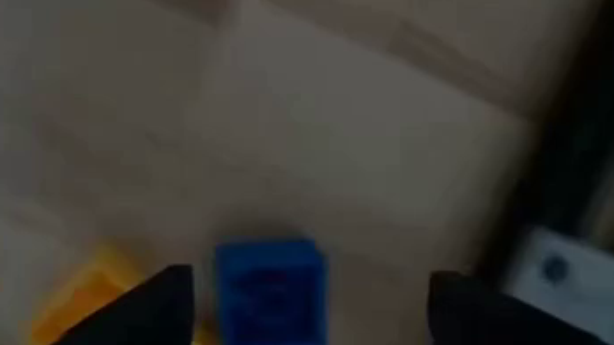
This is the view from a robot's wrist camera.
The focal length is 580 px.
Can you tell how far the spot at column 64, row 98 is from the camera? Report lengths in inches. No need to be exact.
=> 7 in.
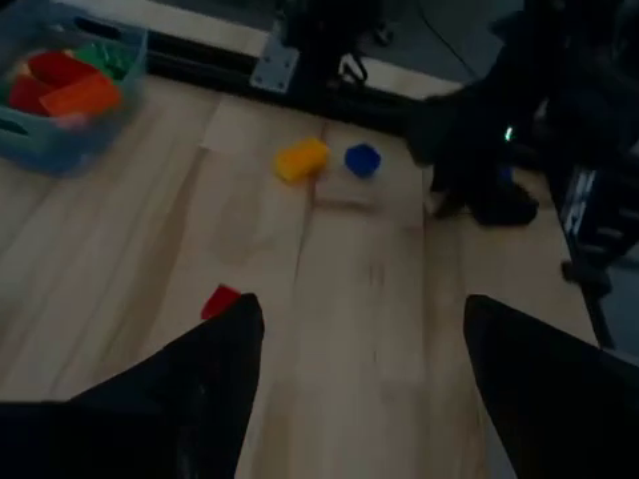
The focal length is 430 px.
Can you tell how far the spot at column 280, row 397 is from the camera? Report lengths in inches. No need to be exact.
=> 14 in.
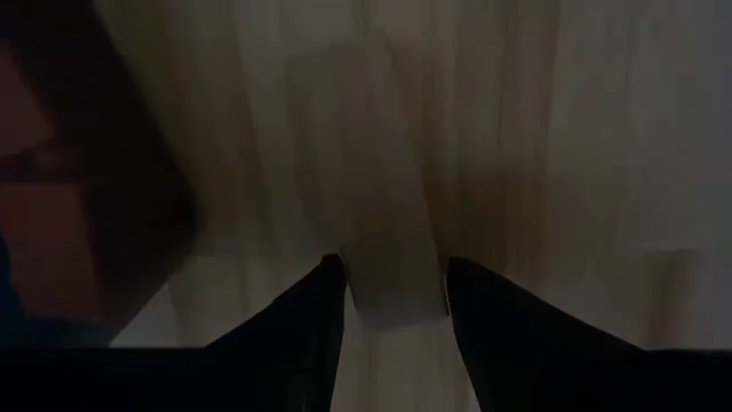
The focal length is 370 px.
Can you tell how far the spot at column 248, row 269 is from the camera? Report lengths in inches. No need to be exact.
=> 4 in.
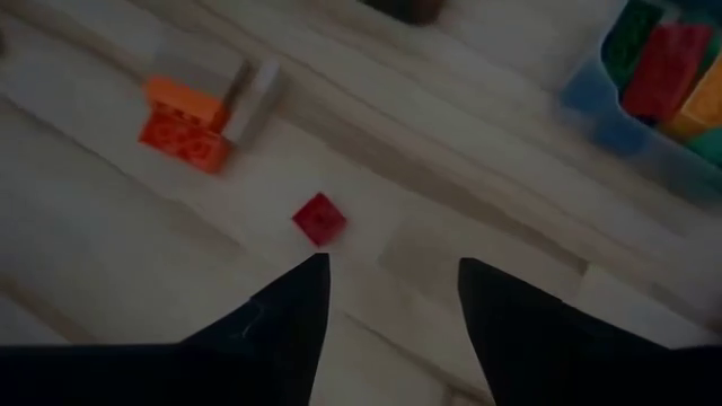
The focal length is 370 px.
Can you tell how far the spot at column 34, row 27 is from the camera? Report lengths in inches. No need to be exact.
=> 13 in.
